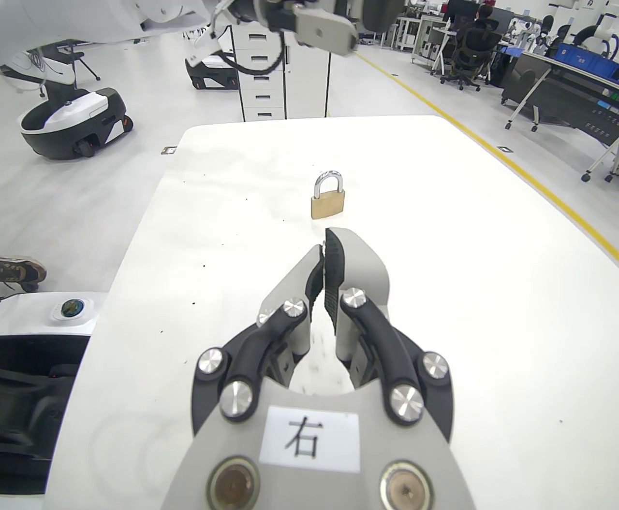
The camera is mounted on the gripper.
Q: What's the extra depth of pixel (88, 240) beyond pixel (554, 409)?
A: 99.4 cm
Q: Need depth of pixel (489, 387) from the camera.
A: 17.4 cm
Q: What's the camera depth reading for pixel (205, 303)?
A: 21.9 cm
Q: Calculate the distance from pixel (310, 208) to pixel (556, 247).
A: 31.3 cm
